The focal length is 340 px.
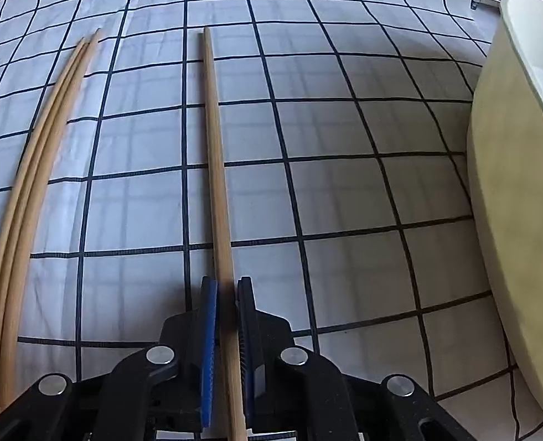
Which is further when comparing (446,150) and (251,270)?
(446,150)

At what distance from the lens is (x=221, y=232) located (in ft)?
0.451

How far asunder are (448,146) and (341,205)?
80 mm

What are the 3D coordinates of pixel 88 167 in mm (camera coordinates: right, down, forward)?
(-89, -26, 148)

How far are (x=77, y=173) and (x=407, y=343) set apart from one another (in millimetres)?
168

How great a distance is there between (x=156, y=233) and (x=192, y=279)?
0.084 feet

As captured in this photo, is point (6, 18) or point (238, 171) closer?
point (238, 171)

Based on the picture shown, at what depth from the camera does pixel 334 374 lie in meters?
0.072

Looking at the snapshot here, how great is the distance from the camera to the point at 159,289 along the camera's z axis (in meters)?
0.127

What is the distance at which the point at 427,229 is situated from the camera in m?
0.148

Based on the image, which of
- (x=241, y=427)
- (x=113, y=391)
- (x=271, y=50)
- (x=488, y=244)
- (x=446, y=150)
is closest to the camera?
(x=113, y=391)

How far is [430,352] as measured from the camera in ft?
0.407

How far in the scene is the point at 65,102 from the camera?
0.520 feet

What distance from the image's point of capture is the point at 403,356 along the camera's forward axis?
0.403 ft

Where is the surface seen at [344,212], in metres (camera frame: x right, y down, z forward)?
(0.032, -0.003, 0.148)

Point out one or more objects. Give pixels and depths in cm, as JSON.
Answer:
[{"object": "single chopstick", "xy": [217, 166], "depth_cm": 15.1}]

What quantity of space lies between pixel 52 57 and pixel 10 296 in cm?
16.9

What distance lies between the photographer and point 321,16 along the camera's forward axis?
214 mm
